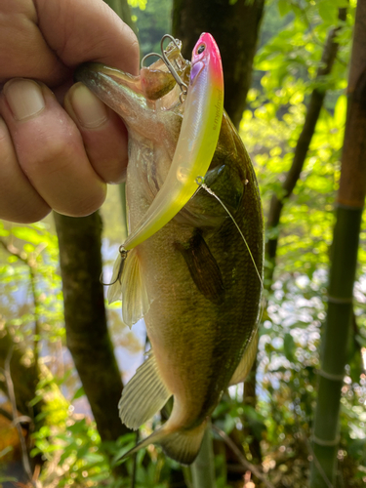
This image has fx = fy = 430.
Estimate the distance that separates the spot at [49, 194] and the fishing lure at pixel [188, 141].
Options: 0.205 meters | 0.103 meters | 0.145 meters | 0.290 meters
0.103 meters
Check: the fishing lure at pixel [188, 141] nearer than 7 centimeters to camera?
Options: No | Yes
No
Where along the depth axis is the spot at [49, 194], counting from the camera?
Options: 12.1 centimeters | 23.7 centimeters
23.7 centimeters
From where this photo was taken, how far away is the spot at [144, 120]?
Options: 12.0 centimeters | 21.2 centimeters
21.2 centimeters
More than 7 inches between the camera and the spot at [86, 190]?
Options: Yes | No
Yes
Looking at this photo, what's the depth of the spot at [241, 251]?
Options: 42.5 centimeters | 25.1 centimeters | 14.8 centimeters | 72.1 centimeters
25.1 centimeters
